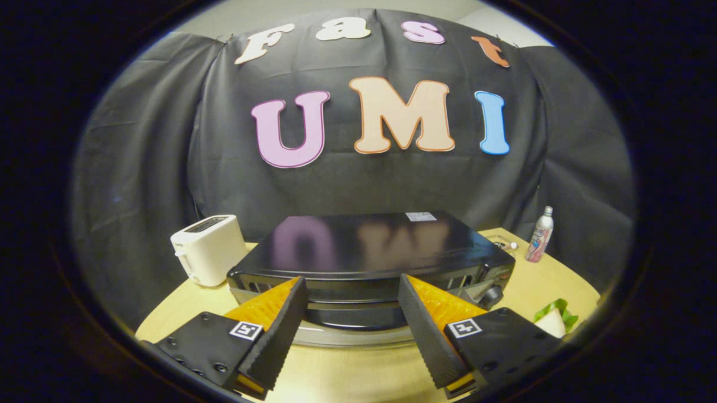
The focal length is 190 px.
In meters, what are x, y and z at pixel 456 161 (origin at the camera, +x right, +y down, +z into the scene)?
(0.350, -0.165, 0.610)

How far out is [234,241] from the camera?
1.541 ft

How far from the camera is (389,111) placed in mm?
558

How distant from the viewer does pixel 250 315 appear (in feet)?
0.245

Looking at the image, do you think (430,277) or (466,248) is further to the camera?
(466,248)

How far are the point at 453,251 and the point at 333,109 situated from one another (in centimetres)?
58.7

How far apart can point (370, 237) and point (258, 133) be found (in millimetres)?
606

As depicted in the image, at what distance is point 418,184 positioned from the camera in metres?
0.632

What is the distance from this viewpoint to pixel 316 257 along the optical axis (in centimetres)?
20.8

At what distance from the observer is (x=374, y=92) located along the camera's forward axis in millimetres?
537

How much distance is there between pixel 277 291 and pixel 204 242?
14.99 inches

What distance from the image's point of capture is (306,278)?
165 mm

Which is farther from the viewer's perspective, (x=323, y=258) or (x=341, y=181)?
(x=341, y=181)

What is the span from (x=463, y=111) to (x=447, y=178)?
304mm

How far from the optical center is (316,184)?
2.092 ft

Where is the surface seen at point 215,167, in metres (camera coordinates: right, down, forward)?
(-0.583, -0.164, 0.616)

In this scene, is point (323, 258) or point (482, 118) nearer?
point (323, 258)

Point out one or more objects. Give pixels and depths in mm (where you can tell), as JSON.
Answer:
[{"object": "flat black plate", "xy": [203, 343]}, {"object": "small square black-and-white marker", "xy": [246, 330], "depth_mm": 56}]
